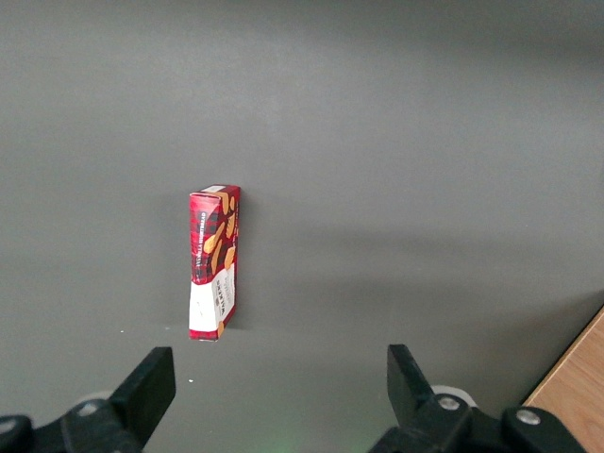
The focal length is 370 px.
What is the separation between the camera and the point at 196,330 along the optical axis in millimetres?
510

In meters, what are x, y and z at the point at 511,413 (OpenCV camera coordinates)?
(0.053, 0.047, 0.093)

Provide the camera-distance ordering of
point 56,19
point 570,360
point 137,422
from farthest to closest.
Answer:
point 570,360
point 56,19
point 137,422

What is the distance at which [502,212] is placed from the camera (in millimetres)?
538

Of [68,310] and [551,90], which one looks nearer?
[551,90]

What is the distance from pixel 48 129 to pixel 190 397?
0.479 m

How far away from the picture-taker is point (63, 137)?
51.3 centimetres

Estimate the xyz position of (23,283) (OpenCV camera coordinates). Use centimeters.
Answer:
(-44.1, 8.2, 57.0)

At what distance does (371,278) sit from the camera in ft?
1.862

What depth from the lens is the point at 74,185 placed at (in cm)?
53.0

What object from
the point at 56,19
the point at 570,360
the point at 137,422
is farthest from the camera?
the point at 570,360

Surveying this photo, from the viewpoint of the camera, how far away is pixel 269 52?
1.588ft

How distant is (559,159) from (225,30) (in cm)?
49.6

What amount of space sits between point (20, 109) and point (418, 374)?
61.9 centimetres

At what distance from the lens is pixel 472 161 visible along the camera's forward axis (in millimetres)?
519

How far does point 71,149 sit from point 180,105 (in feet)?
0.564

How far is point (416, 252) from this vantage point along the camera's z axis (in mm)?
555

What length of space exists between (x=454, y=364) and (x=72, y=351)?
636 mm

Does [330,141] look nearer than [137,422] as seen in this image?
No

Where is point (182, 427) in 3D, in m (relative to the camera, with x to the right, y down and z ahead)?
(-0.217, 0.349, 0.646)

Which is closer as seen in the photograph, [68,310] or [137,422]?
[137,422]

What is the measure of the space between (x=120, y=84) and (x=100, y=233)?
0.217m

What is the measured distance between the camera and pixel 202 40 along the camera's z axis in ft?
1.577
